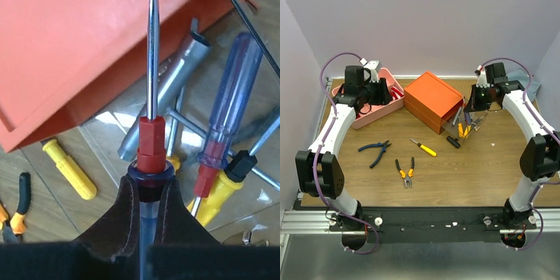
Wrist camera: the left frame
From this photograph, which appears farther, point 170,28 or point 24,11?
point 170,28

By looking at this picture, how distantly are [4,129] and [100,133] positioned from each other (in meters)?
0.16

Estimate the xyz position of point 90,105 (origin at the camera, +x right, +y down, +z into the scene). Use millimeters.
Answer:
(-38, -27, 253)

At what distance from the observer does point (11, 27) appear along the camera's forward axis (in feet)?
0.59

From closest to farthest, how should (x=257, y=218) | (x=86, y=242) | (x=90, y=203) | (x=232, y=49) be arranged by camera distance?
(x=86, y=242) → (x=232, y=49) → (x=257, y=218) → (x=90, y=203)

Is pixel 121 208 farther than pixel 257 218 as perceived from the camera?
No

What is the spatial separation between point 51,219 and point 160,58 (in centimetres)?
29.6

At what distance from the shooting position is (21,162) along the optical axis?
423 mm

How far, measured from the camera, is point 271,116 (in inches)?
10.40

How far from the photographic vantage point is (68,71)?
0.17 m

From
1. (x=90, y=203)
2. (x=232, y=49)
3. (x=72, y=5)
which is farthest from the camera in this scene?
(x=90, y=203)

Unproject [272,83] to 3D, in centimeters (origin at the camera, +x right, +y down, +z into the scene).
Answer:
(11.2, -4.7, 25.9)

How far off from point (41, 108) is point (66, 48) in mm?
37

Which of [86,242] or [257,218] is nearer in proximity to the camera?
[86,242]

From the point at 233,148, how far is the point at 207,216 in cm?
9.4

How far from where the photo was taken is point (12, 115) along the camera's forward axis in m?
0.20

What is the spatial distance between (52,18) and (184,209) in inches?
4.80

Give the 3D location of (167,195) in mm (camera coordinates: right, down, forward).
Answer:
(11, 21, 118)

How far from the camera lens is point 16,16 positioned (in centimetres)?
17.7

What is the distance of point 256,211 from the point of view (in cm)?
29.6

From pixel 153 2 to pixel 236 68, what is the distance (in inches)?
3.30

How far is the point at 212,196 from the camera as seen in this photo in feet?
0.71

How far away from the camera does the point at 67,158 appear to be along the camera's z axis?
0.37 meters
